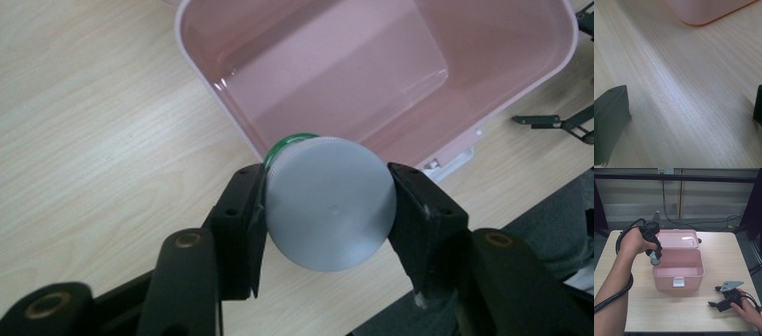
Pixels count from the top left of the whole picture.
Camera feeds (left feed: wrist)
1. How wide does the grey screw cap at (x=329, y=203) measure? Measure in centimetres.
3.9 centimetres.
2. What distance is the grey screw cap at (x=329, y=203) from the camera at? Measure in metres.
0.086 metres.
